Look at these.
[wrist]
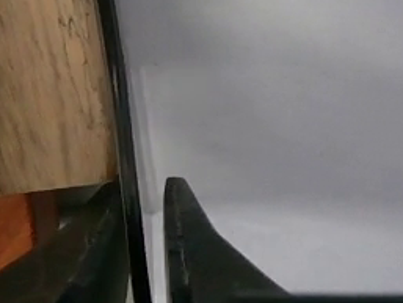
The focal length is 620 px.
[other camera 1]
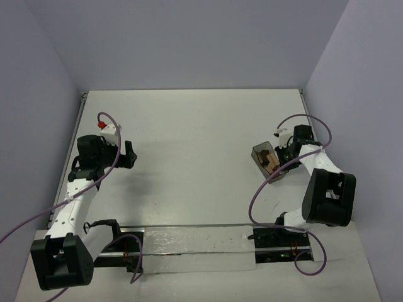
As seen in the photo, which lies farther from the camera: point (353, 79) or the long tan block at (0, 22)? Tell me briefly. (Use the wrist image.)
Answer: Farther: point (353, 79)
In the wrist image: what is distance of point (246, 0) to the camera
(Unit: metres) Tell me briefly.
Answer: 0.148 m.
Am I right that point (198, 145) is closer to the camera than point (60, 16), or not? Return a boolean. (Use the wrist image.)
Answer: False
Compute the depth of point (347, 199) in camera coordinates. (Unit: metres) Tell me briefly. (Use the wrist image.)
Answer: Somewhere near 0.181 m.
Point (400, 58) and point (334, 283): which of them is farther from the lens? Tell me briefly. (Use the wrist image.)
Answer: It's point (334, 283).
